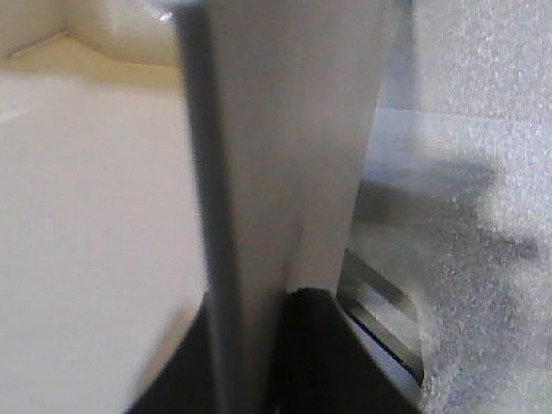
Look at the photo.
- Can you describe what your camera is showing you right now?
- A blurry pale grey upright panel or post runs down the middle of the view, with dark shapes at the bottom that may be part of the gripper. On the left is a smooth cream or off-white surface, and on the right is a speckled grey surface with shadows on it.
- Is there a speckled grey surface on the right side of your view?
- Yes, there is.
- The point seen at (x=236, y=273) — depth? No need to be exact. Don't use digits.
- Eight centimetres.
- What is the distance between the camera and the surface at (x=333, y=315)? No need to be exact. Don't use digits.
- Ten centimetres.
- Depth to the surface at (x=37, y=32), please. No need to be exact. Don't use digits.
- Fifty-two centimetres.
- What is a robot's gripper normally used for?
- It is normally used for grasping and holding objects so they can be moved.
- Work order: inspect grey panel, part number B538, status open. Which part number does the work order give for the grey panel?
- The work order gives part number B538.
